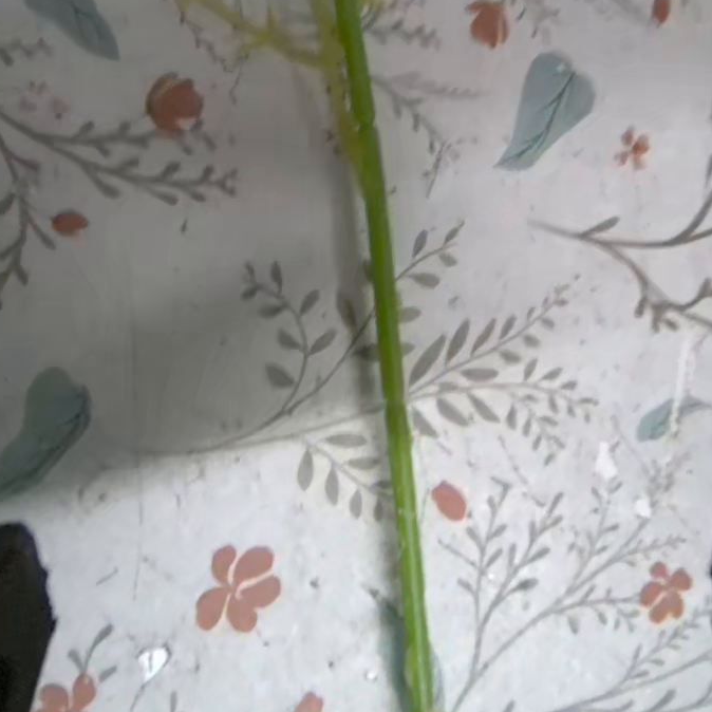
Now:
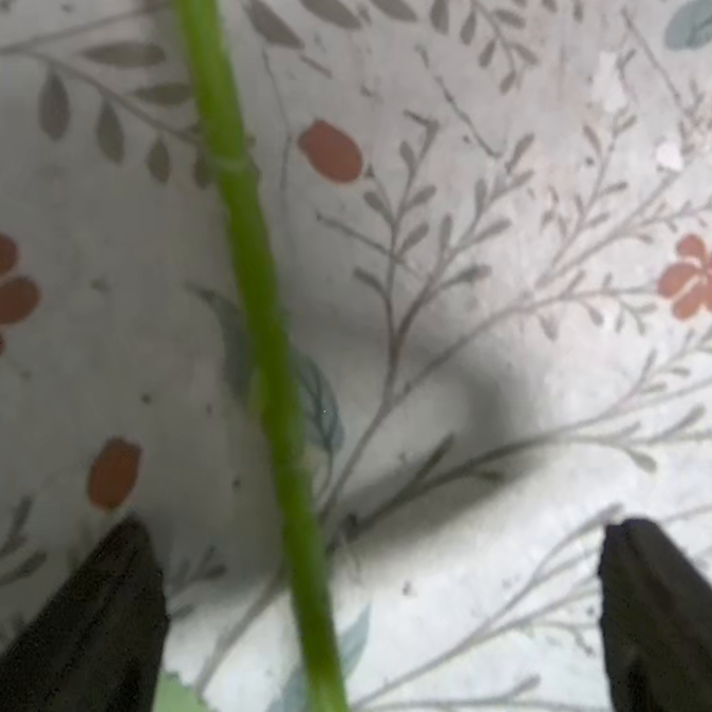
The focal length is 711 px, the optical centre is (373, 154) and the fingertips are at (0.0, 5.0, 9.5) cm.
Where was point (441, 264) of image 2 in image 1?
[508, 577]
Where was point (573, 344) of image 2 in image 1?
[588, 638]
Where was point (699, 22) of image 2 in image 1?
[656, 424]
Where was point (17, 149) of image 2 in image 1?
[283, 494]
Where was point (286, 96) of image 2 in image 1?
[427, 466]
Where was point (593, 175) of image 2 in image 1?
[597, 520]
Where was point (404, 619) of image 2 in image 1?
out of view
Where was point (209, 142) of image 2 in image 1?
[390, 490]
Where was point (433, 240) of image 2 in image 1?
[504, 560]
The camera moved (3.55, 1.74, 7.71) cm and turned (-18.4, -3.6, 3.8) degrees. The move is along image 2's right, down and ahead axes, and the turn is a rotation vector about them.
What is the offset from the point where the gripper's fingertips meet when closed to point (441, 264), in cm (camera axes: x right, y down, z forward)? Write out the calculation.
In image 1: (508, 577)
Lens distortion: small
Corrected for the turn = (508, 577) rotated by (18.4, 3.6, -3.8) degrees = (554, 304)
Shift in x = 554 - 441 = 113 px
Pixels from centre = 554 - 373 = 181 px
Depth = (focal length * move right - pixels from centre * move ahead) / shift = (711 * 3.55 - 181 * 7.71) / 113 = (2524.05 - 1395.51) / 113 = 1128.54 / 113 = 10.0 cm
Right of the camera = (x - centre x) * depth / focal length = (441 - 373) * 10.0 / 711 = 1.0 cm
Down from the camera = (y - centre y) * depth / focal length = (264 - 154) * 10.0 / 711 = 1.5 cm
Offset = (right, down, depth) - fingertips = (1.0, 1.5, 10.0) - (0.0, 5.0, 9.5) = (1.0, -3.5, 0.5) cm
Is that point where the fingertips would close? no
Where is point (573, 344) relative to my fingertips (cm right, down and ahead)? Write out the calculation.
In image 1: (588, 638)
Lens distortion: small
Corrected for the turn = (588, 638) rotated by (18.4, 3.6, -3.8) degrees = (625, 348)
Shift in x = 625 - 573 = 52 px
Pixels from centre = 625 - 373 = 252 px
Depth = (focal length * move right - pixels from centre * move ahead) / shift = (711 * 3.55 - 252 * 7.71) / 52 = (2524.05 - 1942.92) / 52 = 581.13 / 52 = 11.2 cm
Right of the camera ~ 3.1 cm
Down from the camera ~ 2.8 cm
Offset = (right, down, depth) - fingertips = (3.1, 2.8, 11.2) - (0.0, 5.0, 9.5) = (3.1, -2.2, 1.7) cm
Is that point where the fingertips would close? no
